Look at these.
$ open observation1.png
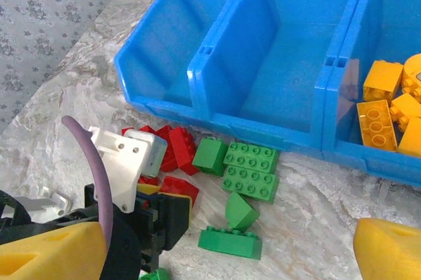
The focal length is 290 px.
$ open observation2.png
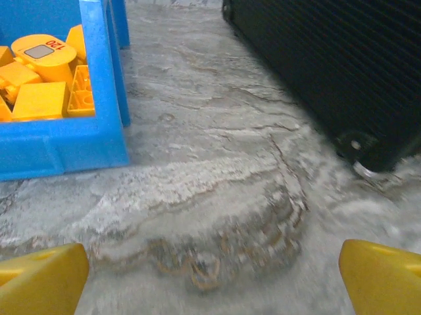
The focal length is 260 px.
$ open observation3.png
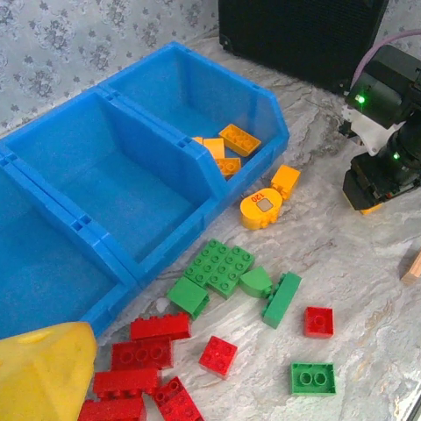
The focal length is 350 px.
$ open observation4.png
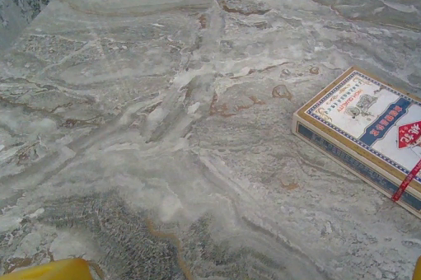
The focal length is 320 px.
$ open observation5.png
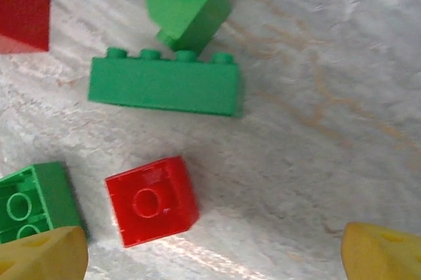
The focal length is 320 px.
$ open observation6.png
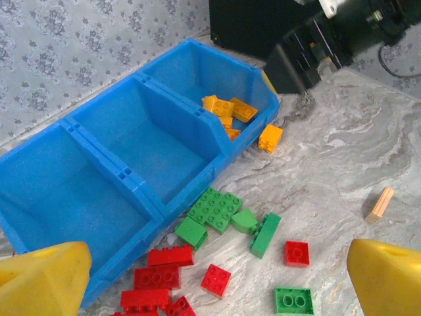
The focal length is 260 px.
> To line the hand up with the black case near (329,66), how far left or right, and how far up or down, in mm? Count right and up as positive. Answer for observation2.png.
[94, 52]
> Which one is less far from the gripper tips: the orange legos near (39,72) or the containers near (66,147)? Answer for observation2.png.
containers
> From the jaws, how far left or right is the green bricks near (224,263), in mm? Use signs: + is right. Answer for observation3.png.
-51
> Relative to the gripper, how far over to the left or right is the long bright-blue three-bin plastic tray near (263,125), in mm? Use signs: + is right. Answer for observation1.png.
42
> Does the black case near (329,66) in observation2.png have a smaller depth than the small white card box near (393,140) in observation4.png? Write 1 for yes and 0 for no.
0
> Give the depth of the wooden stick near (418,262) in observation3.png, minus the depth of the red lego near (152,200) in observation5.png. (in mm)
312
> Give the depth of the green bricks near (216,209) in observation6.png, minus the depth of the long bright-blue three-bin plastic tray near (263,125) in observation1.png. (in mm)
89
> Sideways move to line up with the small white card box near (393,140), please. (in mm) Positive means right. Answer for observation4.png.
76
